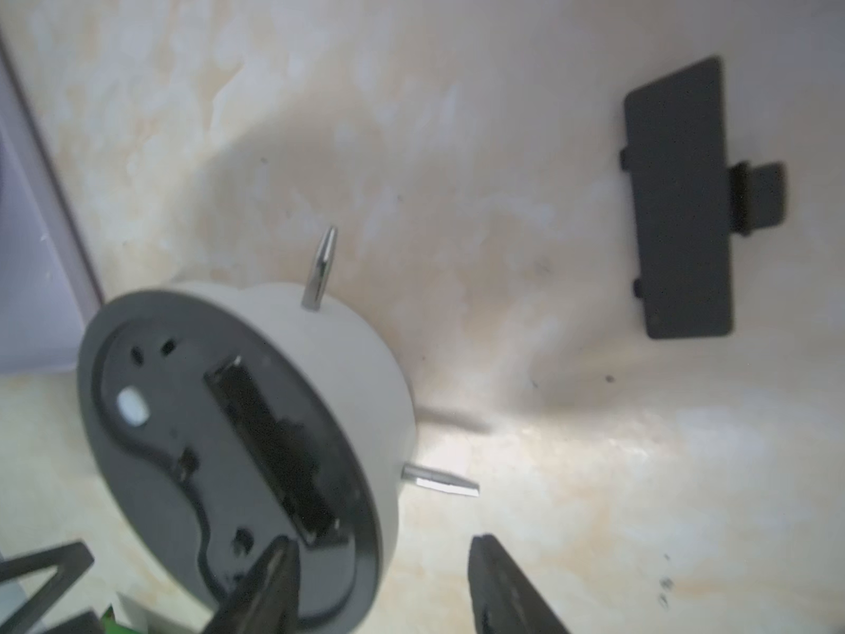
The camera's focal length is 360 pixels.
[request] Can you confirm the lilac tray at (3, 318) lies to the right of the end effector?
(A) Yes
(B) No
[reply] B
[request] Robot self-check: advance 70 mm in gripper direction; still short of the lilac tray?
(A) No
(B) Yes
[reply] B
